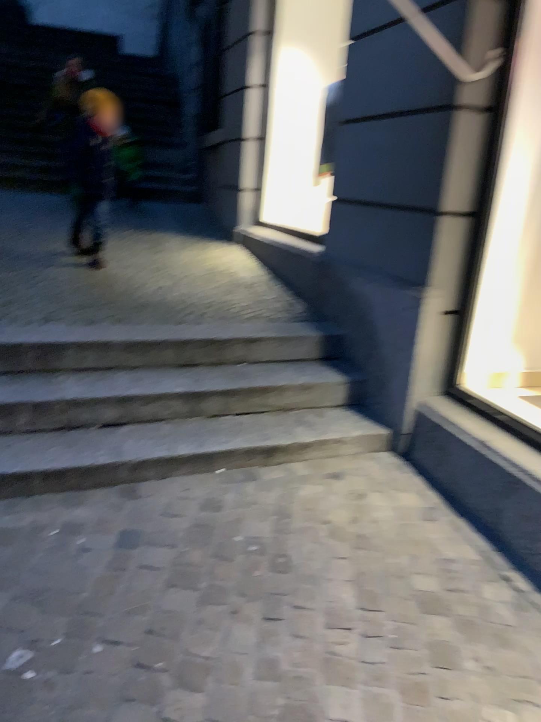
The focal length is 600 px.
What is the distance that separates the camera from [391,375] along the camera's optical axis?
281cm

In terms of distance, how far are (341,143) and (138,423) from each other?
160 cm

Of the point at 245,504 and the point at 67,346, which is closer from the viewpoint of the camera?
the point at 245,504

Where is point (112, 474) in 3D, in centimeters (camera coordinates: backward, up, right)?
(-236, -47, -62)

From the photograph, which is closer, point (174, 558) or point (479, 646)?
point (479, 646)

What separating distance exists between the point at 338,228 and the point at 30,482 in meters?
1.73

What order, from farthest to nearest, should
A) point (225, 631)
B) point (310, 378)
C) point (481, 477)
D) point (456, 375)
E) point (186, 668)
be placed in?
point (310, 378) → point (456, 375) → point (481, 477) → point (225, 631) → point (186, 668)

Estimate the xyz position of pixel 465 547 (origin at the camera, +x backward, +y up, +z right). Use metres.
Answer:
(-2.09, -0.68, 0.68)

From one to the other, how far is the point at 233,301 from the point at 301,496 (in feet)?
5.54

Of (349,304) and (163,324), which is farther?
(163,324)

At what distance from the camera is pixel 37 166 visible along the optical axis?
405cm

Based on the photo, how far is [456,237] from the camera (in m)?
2.62

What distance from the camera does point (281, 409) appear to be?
9.43 feet

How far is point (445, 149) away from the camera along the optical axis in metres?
2.63

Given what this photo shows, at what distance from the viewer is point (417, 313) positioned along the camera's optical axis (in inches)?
106

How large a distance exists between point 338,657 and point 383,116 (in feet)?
7.12

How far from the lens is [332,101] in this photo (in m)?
2.99

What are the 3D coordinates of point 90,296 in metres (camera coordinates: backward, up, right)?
(-3.60, 0.34, -1.07)

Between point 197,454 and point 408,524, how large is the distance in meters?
0.90

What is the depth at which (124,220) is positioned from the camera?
13.2 ft

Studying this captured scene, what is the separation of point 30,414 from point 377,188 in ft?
5.91

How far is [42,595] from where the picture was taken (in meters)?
1.74

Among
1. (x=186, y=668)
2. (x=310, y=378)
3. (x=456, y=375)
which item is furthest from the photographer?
(x=310, y=378)
